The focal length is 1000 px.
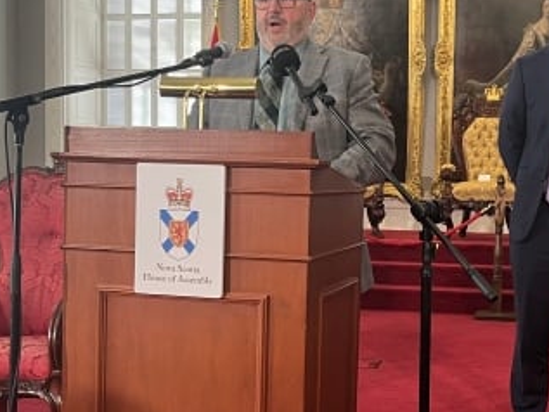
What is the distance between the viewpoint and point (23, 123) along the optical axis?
210 centimetres

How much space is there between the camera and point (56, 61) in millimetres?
9590

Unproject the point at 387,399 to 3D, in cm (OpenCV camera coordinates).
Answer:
(49, 85, 436)

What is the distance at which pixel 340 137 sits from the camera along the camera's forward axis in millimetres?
2582

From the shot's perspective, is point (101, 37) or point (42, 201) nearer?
point (42, 201)

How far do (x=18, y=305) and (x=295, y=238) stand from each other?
2.17ft

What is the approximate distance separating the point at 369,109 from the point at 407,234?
650cm

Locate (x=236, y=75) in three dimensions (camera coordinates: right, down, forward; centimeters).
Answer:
(-10, -35, 268)

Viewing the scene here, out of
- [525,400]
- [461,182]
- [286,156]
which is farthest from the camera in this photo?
[461,182]

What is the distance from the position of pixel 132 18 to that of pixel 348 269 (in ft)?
26.3

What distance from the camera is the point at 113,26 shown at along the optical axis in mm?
10004

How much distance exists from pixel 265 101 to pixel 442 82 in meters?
7.08

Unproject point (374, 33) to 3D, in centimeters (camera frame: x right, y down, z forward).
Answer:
(93, -159, 928)

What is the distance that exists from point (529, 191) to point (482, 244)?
5.08 m

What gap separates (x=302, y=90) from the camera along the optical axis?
1.92m

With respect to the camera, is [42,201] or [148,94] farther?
[148,94]

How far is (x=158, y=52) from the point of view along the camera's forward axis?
1001 cm

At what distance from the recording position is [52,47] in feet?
31.4

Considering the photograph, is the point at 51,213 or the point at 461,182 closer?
the point at 51,213

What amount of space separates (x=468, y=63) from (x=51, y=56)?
3.92m

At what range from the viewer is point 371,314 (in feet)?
23.3

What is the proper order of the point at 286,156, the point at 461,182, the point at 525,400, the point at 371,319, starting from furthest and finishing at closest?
the point at 461,182, the point at 371,319, the point at 525,400, the point at 286,156

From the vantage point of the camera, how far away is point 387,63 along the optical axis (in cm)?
925
